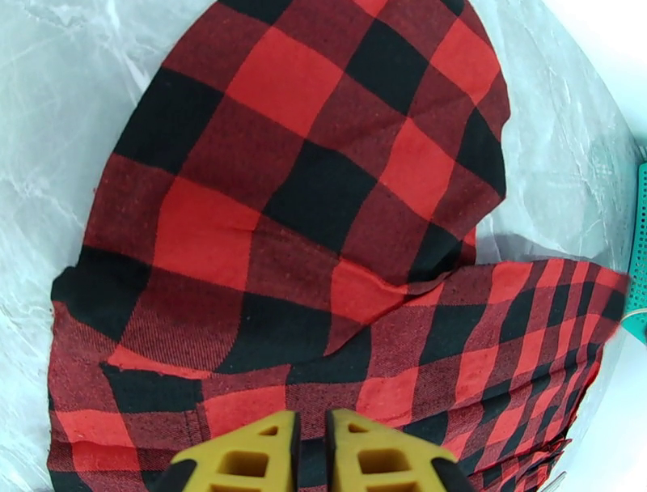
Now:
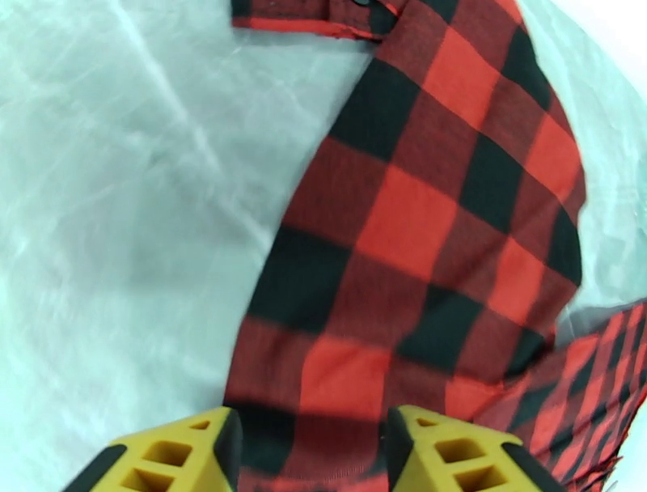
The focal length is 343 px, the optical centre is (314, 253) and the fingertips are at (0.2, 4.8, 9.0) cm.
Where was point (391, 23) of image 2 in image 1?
out of view
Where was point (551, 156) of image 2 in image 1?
[462, 57]
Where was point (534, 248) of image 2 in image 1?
[440, 139]
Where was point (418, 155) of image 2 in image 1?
[303, 24]
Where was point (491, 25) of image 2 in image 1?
out of view
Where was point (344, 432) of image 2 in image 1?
[201, 297]
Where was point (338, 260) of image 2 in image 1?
[206, 102]
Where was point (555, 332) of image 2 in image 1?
[474, 245]
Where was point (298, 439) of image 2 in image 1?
[147, 296]
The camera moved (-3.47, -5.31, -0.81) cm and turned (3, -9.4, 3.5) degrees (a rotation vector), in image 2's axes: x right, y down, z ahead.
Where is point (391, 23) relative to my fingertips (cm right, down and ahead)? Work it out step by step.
Same point in image 1: out of view, so can't triangulate
Depth ≈ 12.1 cm
Right of the camera ≈ 3.4 cm
Down from the camera ≈ -10.1 cm
Offset = (right, down, depth) - fingertips = (3.4, -10.1, 12.1) - (0.2, 4.8, 9.0) = (3.2, -14.9, 3.1) cm
Between the fingers? no
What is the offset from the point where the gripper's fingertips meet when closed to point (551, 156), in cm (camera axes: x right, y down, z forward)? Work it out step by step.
Same point in image 1: (462, 57)
Lens distortion: too large to triangulate
Depth ≈ 15.3 cm
Right of the camera ≈ 13.7 cm
Down from the camera ≈ -5.6 cm
Offset = (right, down, depth) - fingertips = (13.7, -5.6, 15.3) - (0.2, 4.8, 9.0) = (13.5, -10.4, 6.3) cm
Between the fingers? no
